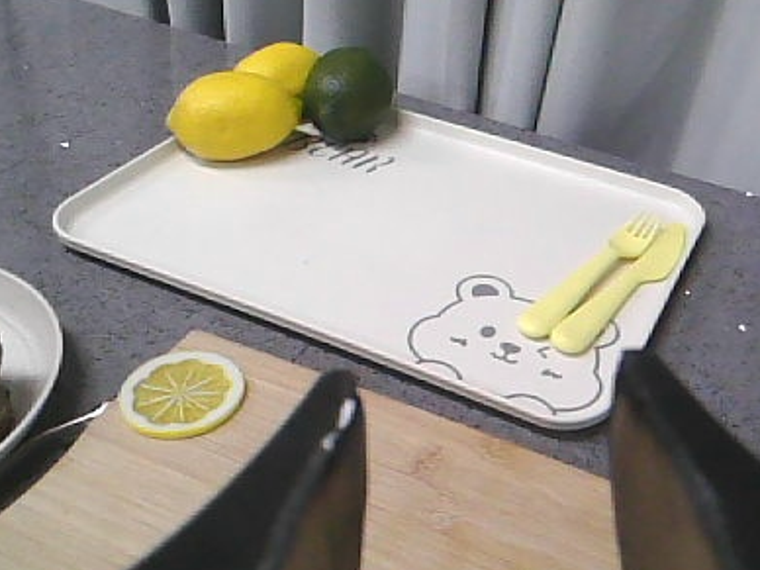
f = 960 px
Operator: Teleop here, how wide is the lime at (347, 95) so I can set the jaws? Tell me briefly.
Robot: The real-world width of the lime at (347, 95) is close to 6.9 centimeters.
